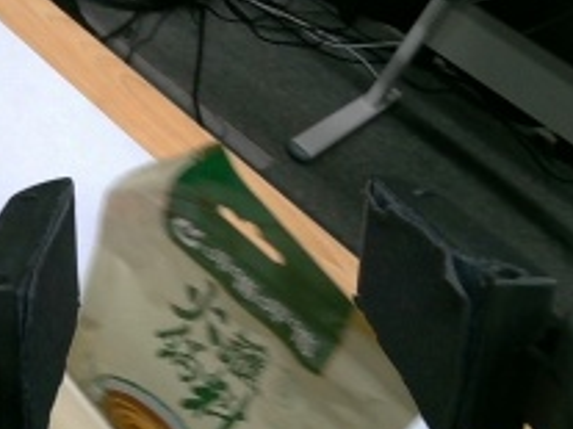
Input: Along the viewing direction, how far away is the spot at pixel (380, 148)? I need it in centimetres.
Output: The spot at pixel (380, 148) sits about 170.5 centimetres away.
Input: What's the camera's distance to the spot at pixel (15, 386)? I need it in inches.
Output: I'd estimate 2.7 inches.
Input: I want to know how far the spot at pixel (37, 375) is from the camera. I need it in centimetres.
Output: I'd say 7.2 centimetres.
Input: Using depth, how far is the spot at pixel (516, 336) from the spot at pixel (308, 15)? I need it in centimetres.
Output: They're about 205.8 centimetres apart.
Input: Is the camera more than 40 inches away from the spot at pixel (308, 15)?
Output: yes
